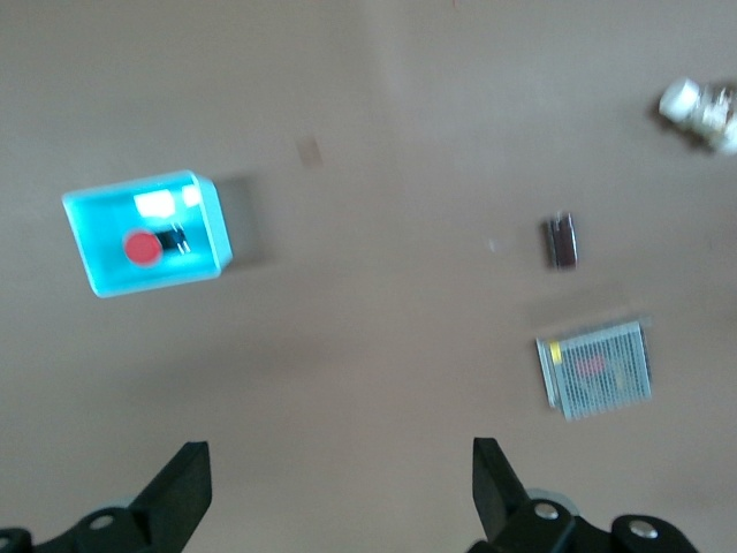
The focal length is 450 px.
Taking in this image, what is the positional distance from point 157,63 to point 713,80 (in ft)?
2.070

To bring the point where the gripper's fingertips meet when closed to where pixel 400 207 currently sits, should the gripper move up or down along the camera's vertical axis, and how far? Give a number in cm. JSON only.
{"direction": "up", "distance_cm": 15.0}

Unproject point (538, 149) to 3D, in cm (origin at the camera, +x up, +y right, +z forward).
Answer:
(15.5, 19.5, 52.1)

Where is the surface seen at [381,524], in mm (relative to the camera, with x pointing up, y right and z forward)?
(-347, 14, 632)

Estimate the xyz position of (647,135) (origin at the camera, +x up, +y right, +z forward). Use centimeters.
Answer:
(17.1, 32.2, 51.7)

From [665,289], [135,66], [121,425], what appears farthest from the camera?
[121,425]

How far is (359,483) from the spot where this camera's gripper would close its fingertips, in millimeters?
503

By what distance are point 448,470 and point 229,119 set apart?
53.3 centimetres

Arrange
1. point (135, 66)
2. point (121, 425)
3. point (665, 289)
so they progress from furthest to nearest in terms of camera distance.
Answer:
point (121, 425) → point (665, 289) → point (135, 66)

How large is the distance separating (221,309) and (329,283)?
0.463 feet

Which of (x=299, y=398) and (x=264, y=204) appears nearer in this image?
(x=264, y=204)

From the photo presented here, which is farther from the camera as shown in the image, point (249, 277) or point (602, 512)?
point (602, 512)

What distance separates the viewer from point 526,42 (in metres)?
0.496

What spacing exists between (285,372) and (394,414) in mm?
155

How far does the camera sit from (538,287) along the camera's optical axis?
1.828 feet

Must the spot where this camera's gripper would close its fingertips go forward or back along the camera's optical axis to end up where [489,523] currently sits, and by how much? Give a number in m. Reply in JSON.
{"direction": "back", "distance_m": 0.037}

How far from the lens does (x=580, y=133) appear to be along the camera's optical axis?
517 mm

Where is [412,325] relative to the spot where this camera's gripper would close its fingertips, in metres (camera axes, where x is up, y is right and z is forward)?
(0.007, 0.062, 0.403)

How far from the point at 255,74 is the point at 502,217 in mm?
332

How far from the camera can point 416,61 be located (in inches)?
19.67

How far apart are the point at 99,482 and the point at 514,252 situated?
25.19 inches

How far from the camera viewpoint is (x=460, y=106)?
0.510m

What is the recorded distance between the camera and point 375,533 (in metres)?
0.636

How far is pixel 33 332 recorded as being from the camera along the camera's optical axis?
1.860 ft

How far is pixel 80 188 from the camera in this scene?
0.528 m

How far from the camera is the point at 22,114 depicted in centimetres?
51.0
